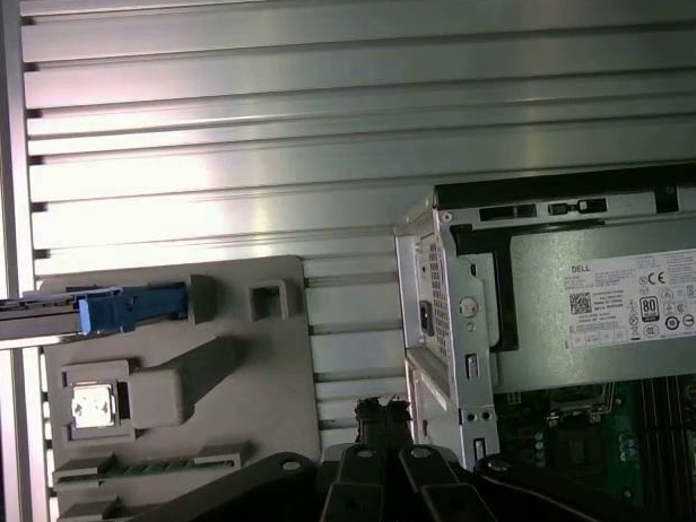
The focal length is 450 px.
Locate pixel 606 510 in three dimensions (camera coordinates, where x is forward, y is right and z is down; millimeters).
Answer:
(89, 52, 50)

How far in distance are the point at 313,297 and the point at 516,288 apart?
192 mm

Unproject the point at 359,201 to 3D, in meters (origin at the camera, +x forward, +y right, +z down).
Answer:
(0.372, 0.010, -0.049)

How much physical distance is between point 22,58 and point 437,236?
1.283 feet

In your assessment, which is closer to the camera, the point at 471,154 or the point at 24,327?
the point at 24,327

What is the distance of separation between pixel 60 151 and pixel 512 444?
17.35 inches

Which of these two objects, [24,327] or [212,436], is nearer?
[24,327]

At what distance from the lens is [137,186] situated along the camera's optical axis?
1.220 ft

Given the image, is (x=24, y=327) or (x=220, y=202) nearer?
(x=24, y=327)

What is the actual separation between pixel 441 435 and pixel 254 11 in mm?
357

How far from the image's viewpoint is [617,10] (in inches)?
14.80

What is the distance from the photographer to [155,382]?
0.225 m

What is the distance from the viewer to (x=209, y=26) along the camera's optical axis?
14.77 inches

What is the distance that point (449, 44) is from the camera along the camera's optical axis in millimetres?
375

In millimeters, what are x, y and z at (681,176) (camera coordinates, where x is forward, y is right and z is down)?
(207, 157, -40)

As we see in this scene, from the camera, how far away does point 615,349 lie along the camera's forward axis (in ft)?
0.704

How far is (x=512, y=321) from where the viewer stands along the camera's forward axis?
0.203 meters

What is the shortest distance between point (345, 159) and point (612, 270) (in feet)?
0.734

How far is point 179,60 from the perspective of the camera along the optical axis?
374 millimetres

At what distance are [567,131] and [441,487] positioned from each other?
14.22 inches

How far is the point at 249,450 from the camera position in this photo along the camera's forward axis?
0.361 m
